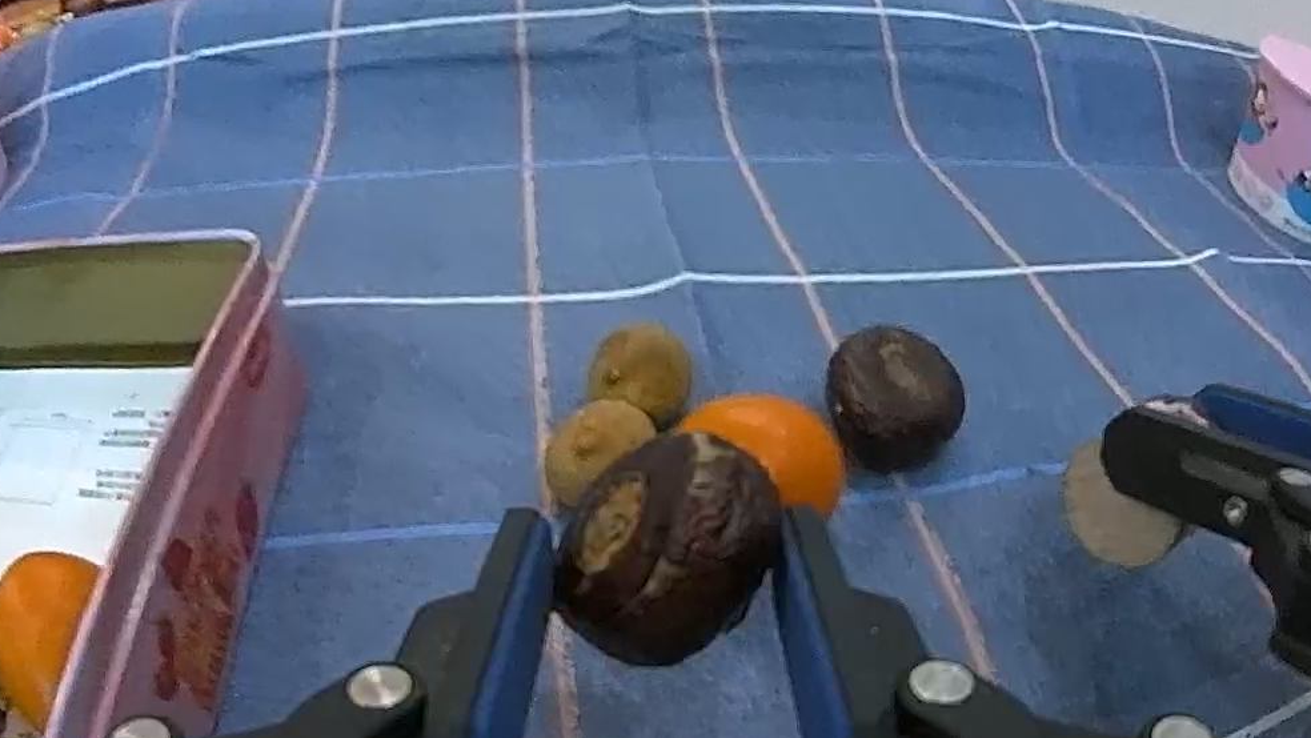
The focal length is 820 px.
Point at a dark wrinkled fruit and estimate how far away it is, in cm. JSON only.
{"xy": [665, 544], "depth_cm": 10.5}
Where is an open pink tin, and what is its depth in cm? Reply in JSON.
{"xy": [225, 481], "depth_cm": 15.6}
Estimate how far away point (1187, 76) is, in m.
0.393
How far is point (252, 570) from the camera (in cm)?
16.5
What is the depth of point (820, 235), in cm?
29.3
